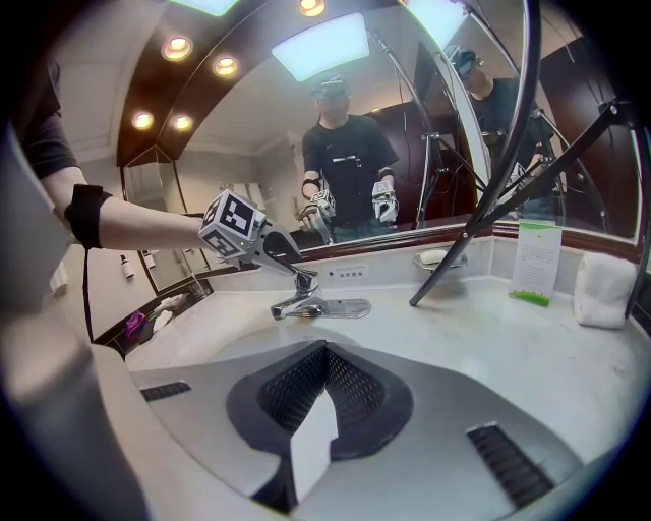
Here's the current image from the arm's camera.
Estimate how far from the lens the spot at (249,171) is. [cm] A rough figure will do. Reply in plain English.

Judging by eye, the spot at (249,171) is 172 cm from the camera.

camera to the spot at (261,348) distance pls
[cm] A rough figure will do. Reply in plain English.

In this image, the depth of the spot at (261,348) is roughly 30 cm.

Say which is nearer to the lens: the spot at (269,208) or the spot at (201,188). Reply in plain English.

Of the spot at (201,188) and the spot at (269,208), the one nearer the lens is the spot at (201,188).

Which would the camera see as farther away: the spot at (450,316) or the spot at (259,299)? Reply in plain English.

Of the spot at (450,316) and the spot at (259,299), the one with the larger depth is the spot at (259,299).

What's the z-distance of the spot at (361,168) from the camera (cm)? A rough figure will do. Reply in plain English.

Judging by eye, the spot at (361,168) is 76 cm from the camera.

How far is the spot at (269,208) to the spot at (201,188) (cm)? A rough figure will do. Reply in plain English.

The spot at (269,208) and the spot at (201,188) sit about 89 cm from each other.

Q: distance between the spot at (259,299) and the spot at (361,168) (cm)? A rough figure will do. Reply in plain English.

Measured in 3D, the distance from the spot at (259,299) to the spot at (361,168) is 82 cm.

